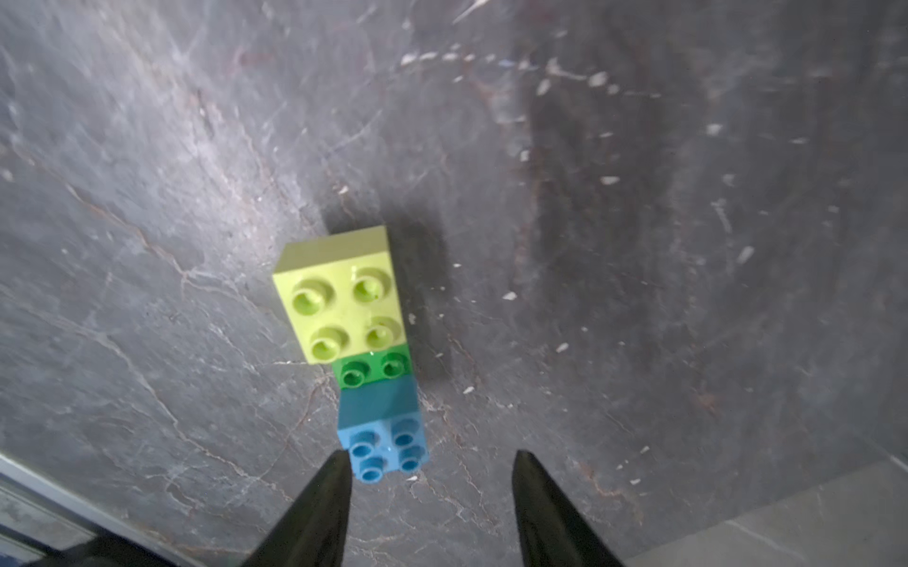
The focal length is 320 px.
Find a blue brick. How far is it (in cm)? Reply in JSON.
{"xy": [379, 420], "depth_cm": 12.1}
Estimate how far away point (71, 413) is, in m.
0.138
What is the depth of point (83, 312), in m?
0.118
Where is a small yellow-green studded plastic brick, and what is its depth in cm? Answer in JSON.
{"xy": [332, 276], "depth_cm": 8.8}
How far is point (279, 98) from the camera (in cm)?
9.8
